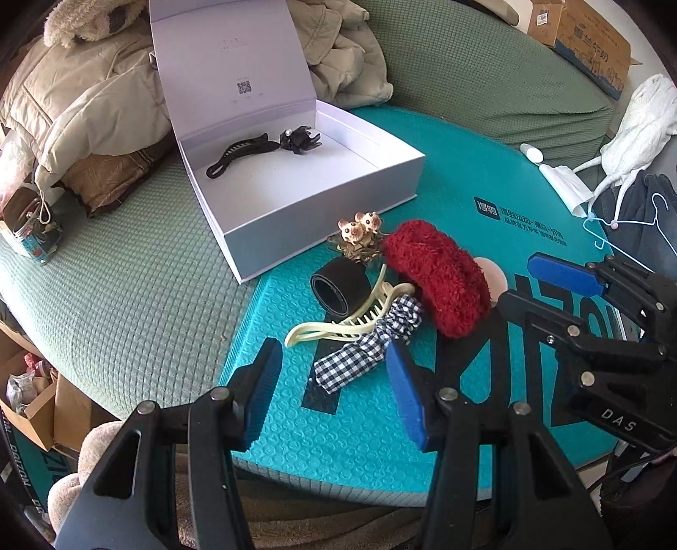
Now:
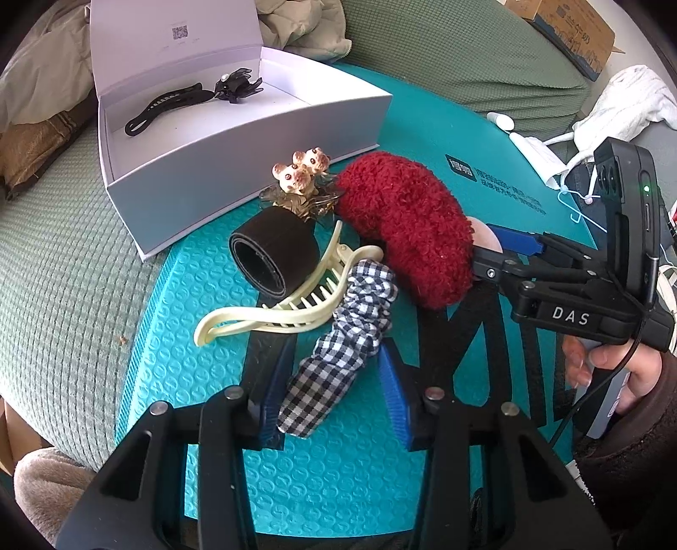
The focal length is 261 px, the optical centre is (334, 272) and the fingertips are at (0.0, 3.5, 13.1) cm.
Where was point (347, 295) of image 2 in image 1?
[388, 314]
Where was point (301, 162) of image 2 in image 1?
[359, 221]
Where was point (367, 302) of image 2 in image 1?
[399, 321]
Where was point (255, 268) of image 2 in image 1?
[328, 297]
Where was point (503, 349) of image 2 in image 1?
[506, 357]
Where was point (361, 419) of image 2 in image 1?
[390, 398]
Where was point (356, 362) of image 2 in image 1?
[379, 356]
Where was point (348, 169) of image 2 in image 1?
[393, 232]
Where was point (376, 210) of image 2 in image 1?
[411, 263]
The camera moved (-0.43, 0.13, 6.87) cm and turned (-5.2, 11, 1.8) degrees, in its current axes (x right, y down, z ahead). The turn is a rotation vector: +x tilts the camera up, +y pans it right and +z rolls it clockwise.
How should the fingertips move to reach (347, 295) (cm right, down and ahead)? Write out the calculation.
In image 1: (388, 314)
Lens distortion: too large to triangulate
Depth ≈ 12.3 cm
Right of the camera = (x - centre x) * depth / focal length = (347 - 334) * 12.3 / 261 = 0.6 cm
Down from the camera = (y - centre y) * depth / focal length = (295 - 272) * 12.3 / 261 = 1.1 cm
From the fingertips = (right, down, depth) - fingertips = (0.6, 1.1, 12.3) - (0.0, 3.5, 13.1) = (0.6, -2.4, -0.8) cm
Between the fingers? no
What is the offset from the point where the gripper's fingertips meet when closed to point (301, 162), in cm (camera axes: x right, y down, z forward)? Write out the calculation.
In image 1: (359, 221)
Lens distortion: too large to triangulate
Depth ≈ 14.5 cm
Right of the camera ≈ -2.0 cm
Down from the camera ≈ -6.6 cm
From the fingertips = (right, down, depth) - fingertips = (-2.0, -6.6, 14.5) - (0.0, 3.5, 13.1) = (-2.0, -10.1, 1.4) cm
Between the fingers? no
